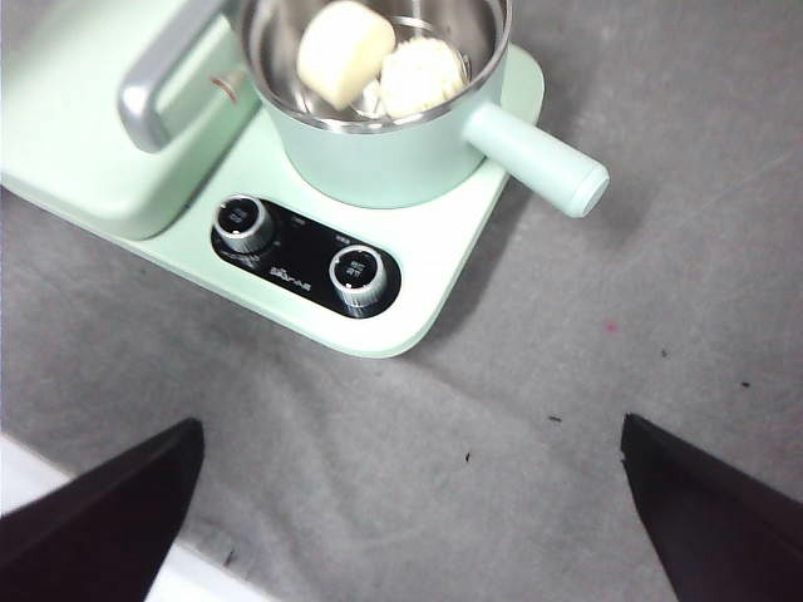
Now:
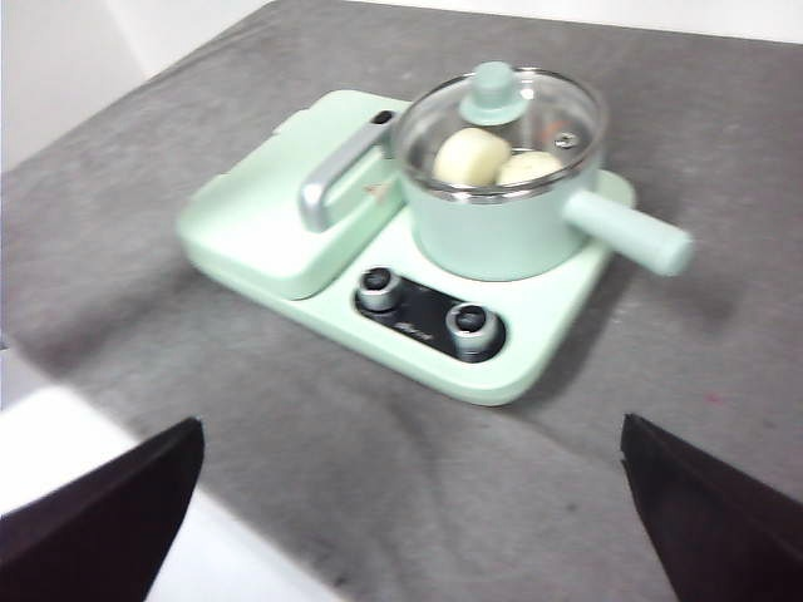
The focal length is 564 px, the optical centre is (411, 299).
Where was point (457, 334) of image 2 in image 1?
[343, 288]
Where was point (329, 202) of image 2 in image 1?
[163, 106]
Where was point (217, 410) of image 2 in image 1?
[66, 372]
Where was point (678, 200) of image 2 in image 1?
[592, 75]
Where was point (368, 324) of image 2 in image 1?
[233, 271]
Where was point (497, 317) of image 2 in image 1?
[389, 261]
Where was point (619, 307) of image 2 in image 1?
[521, 221]
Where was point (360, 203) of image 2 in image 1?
[207, 103]
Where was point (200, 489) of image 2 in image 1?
[60, 468]
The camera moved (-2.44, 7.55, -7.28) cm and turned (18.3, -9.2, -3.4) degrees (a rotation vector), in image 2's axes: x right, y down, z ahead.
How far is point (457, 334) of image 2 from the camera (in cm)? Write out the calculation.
In image 1: (343, 288)
Lens distortion: small
Without the rotation = (343, 288) rotated by (-18.3, 9.2, 3.4) degrees = (429, 472)
Parallax in y = 472 - 334 = 138 px
Pixels from centre = 472 - 299 = 173 px
Depth = (focal length * move down - pixels from centre * move ahead) / parallax = (564 * 7.55 - 173 * (-7.28)) / 138 = (4258.2 - (-1259.44)) / 138 = 5517.64 / 138 = 40.0 cm
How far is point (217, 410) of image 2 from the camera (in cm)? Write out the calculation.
In image 1: (66, 372)
Lens distortion: small
Without the rotation = (66, 372) rotated by (-18.3, 9.2, 3.4) degrees = (148, 536)
Parallax in y = 536 - 410 = 126 px
Pixels from centre = 536 - 299 = 237 px
Depth = (focal length * move down - pixels from centre * move ahead) / parallax = (564 * 7.55 - 237 * (-7.28)) / 126 = (4258.2 - (-1725.36)) / 126 = 5983.56 / 126 = 47.5 cm
